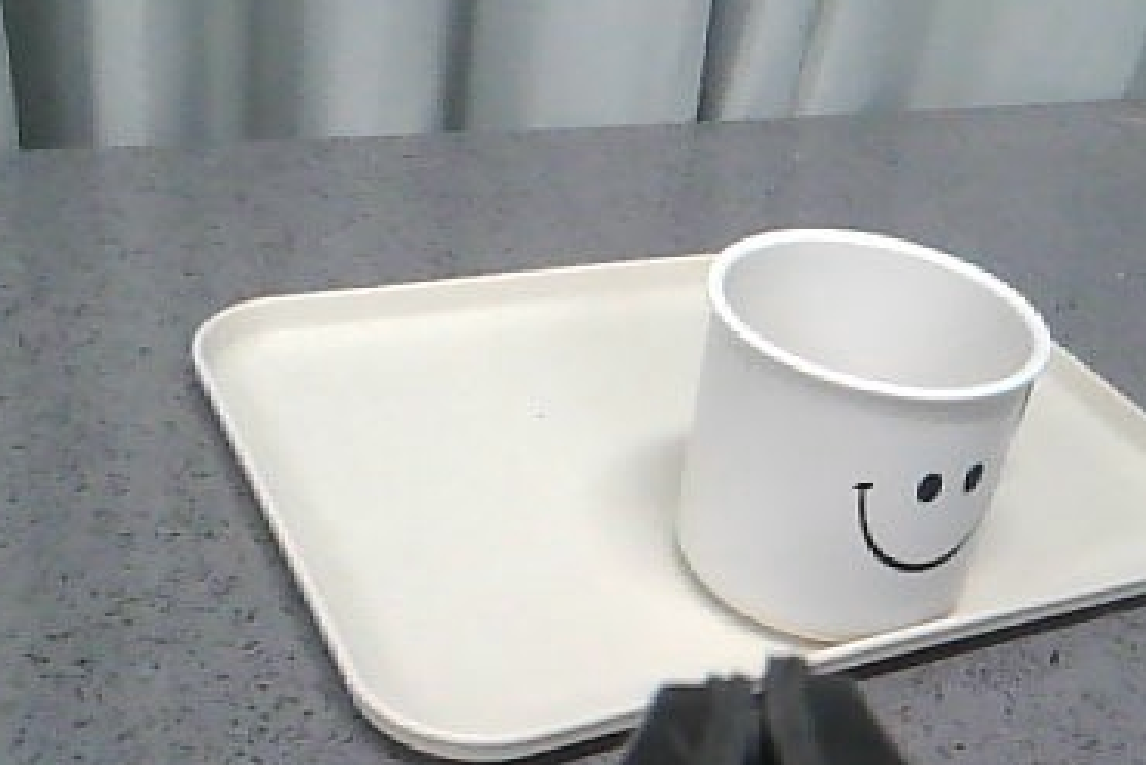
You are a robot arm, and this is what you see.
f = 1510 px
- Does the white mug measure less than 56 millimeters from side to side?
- no
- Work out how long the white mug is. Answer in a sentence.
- Taking its longest dimension, the white mug measures about 118 millimeters.
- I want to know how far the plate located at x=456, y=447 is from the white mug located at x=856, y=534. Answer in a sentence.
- The segment joining the plate located at x=456, y=447 and the white mug located at x=856, y=534 has a length of 146 millimeters.
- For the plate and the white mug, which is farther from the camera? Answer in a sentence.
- Comparing how far the plate and the white mug are from the camera, the farther is the plate.
